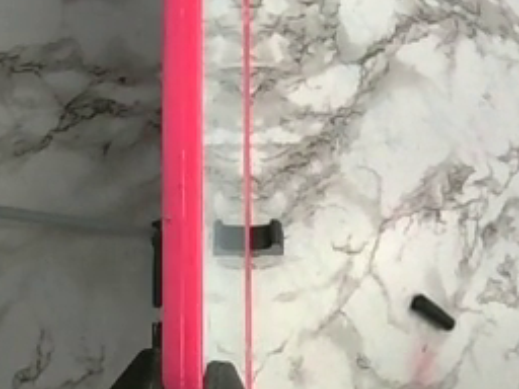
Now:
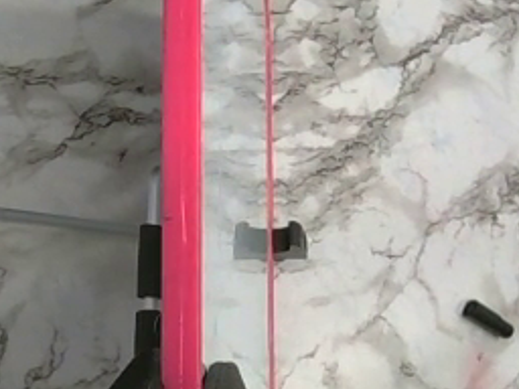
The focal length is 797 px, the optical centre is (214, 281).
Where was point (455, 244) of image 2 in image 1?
[404, 240]
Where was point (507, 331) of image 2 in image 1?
[449, 323]
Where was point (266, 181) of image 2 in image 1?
[244, 177]
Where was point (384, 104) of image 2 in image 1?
[344, 101]
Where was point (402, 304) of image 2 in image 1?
[359, 299]
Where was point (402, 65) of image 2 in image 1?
[360, 63]
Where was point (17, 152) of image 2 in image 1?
[3, 144]
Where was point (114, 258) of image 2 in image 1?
[99, 255]
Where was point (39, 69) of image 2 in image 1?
[24, 56]
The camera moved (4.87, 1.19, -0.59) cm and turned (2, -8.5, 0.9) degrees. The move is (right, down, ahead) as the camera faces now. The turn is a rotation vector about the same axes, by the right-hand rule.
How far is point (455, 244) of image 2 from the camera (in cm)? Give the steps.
Match in image 1: (404, 240)
Lens distortion: small
With the camera's turn undone = (404, 240) rotated by (-2, 8.5, -0.9) degrees = (534, 263)
Parallax in x = 534 - 455 = 79 px
Pixels from centre = 534 - 214 = 320 px
Depth = (focal length * move right - pixels from centre * move ahead) / parallax = (797 * 4.87 - 320 * (-0.59)) / 79 = (3881.39 - (-188.8)) / 79 = 4070.19 / 79 = 51.5 cm
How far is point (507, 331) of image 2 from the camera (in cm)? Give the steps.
Match in image 1: (449, 323)
Lens distortion: small
With the camera's turn undone = (449, 323) rotated by (-2, 8.5, -0.9) degrees = (586, 349)
Parallax in x = 586 - 507 = 79 px
Pixels from centre = 586 - 214 = 372 px
Depth = (focal length * move right - pixels from centre * move ahead) / parallax = (797 * 4.87 - 372 * (-0.59)) / 79 = (3881.39 - (-219.48)) / 79 = 4100.87 / 79 = 51.9 cm
